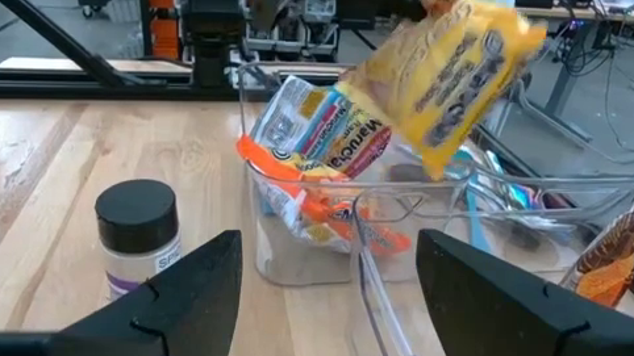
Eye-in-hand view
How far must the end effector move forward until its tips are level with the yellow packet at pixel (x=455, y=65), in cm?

20.0 cm

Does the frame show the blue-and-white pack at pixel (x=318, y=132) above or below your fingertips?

above

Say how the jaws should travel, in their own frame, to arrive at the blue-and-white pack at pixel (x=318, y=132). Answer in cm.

right by 1.7 cm, down by 4.8 cm and forward by 29.6 cm

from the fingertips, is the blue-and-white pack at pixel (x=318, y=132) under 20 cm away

no

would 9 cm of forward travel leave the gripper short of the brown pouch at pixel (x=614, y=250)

yes

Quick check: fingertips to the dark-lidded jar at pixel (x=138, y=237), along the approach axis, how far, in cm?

10.9 cm

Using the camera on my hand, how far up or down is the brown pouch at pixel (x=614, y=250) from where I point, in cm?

down by 8.5 cm

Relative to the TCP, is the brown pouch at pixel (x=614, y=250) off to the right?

yes

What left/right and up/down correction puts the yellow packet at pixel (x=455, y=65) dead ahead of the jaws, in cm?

right by 10.2 cm and up by 2.5 cm

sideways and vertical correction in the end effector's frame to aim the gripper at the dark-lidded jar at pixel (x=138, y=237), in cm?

left by 9.3 cm and down by 5.8 cm

